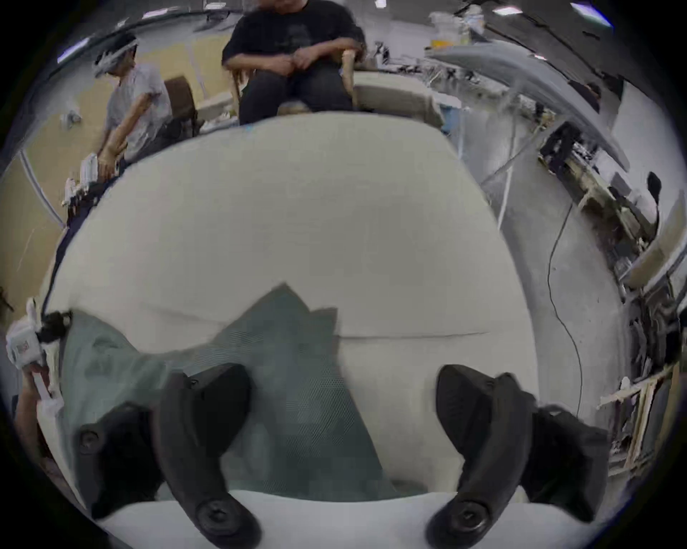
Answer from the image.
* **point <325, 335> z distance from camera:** 5.2 in
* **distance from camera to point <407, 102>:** 32.7 in
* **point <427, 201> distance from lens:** 7.8 in
